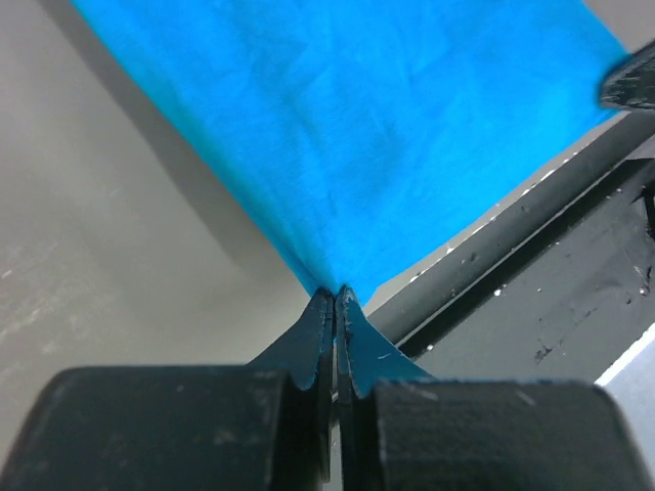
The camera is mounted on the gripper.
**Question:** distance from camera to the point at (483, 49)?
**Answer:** Approximately 15.5 centimeters.

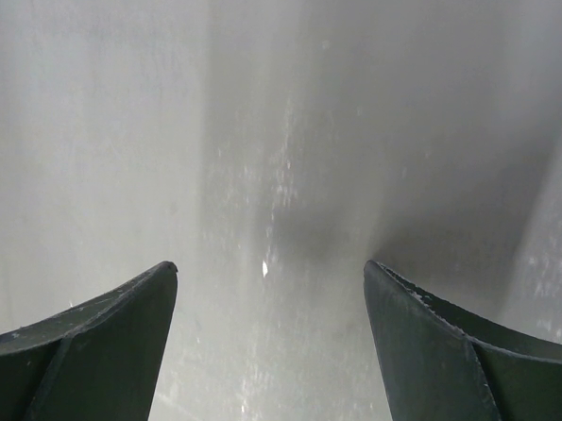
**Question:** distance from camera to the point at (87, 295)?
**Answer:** Approximately 25.5 centimeters.

